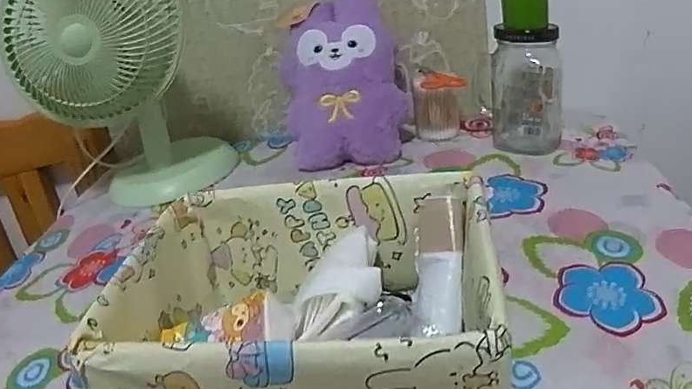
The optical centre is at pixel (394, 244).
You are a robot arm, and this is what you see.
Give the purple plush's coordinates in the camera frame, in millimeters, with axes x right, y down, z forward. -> (-44, -162, 561)
